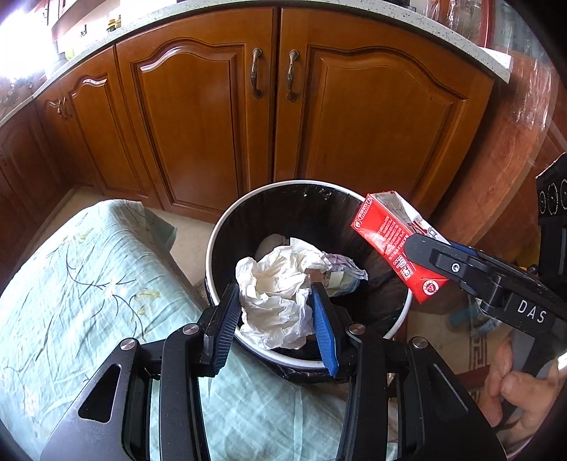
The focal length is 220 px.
Measure the point at (338, 198) to the point at (319, 258), straight line.
a: 14.5 cm b: 9.7 cm
a
For this image, is the point at (136, 376) less than 2.5 cm away from the camera?
a: Yes b: No
b
Based on this photo, what's the distance between the point at (204, 168) and the point at (215, 315)?
a: 56.3 cm b: 25.7 cm
a
depth of the point at (204, 168)
a: 123.9 cm b: 26.9 cm c: 57.8 cm d: 265.8 cm
c
So which is further, the point at (338, 198) or the point at (215, 315)?
a: the point at (215, 315) b: the point at (338, 198)
b
Quick one: depth of the point at (113, 107)?
a: 216.5 cm b: 76.8 cm c: 45.7 cm d: 128.9 cm
c
Distance from the point at (113, 107) to the point at (136, 376)?
a: 119.0 cm b: 74.3 cm
b
